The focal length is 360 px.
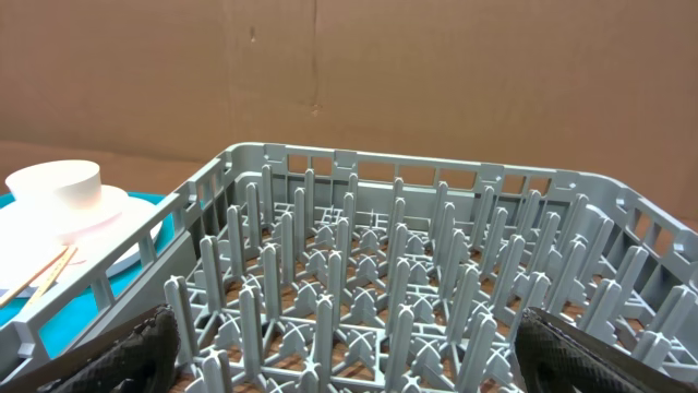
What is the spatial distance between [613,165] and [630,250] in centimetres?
25.7

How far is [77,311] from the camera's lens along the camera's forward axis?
0.323 m

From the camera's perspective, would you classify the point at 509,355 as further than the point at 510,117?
No

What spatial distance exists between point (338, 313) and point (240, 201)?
229mm

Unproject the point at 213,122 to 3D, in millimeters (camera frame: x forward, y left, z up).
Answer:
(632, 237, 129)

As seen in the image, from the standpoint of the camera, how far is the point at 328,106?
583 millimetres

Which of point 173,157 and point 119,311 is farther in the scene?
point 173,157

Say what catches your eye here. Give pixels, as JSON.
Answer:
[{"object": "grey dish rack", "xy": [436, 284]}]

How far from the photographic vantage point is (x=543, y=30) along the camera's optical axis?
1.601ft

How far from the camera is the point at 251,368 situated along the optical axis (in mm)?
257

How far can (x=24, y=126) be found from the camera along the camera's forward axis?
713mm

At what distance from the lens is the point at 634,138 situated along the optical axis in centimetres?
53.1

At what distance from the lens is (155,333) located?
8.4 centimetres

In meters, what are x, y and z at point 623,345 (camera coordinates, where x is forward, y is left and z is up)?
(0.316, -0.250, -0.136)

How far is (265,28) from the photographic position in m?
0.547

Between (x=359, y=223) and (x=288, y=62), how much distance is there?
0.285m

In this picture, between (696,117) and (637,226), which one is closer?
(637,226)

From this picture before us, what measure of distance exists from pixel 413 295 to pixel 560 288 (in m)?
0.137
